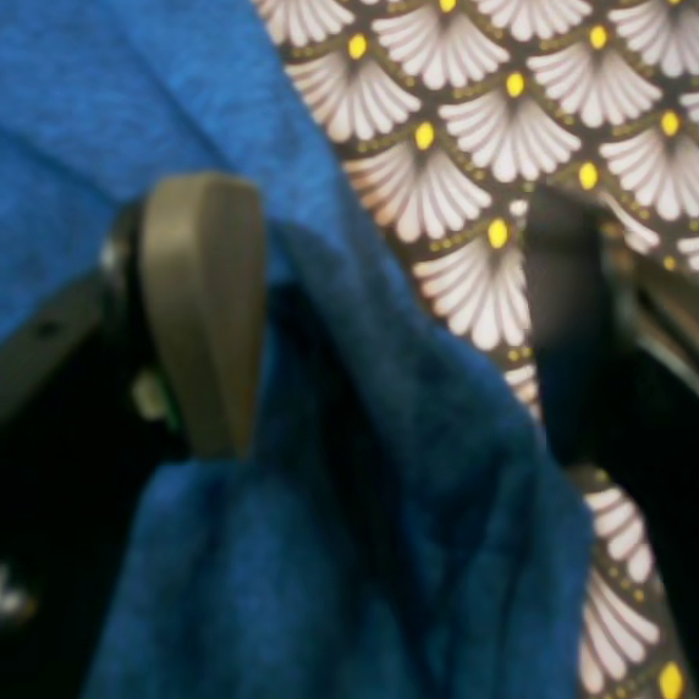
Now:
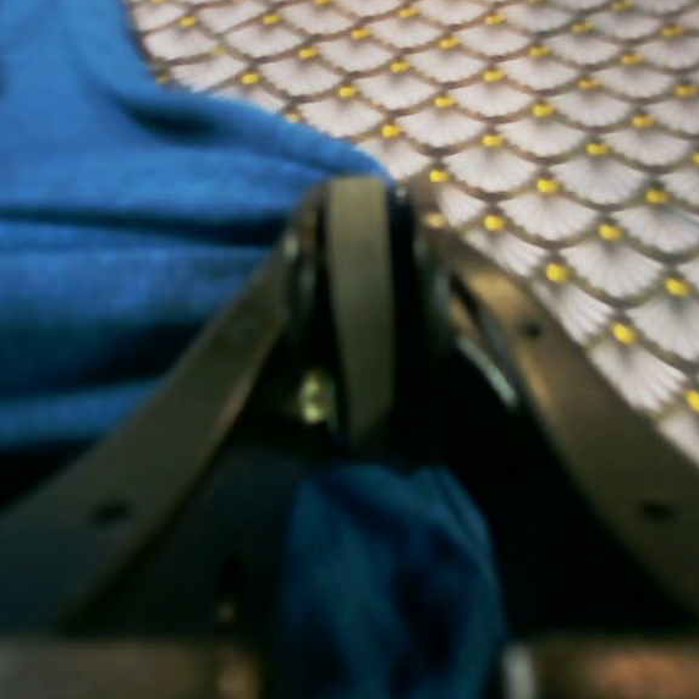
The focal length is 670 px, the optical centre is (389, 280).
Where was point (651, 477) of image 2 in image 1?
on the gripper
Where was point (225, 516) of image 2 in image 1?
on the gripper
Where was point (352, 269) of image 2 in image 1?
moved
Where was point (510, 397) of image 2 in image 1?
on the gripper
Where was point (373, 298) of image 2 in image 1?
moved
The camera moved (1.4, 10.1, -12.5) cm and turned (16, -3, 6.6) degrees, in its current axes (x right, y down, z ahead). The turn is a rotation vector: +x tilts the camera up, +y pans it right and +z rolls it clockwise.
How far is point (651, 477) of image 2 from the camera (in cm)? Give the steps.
Same point in image 1: it moves with the camera, so can't triangulate
Estimated depth ≈ 6.0 cm
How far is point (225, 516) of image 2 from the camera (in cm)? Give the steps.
Same point in image 1: it moves with the camera, so can't triangulate
Estimated depth ≈ 6.8 cm
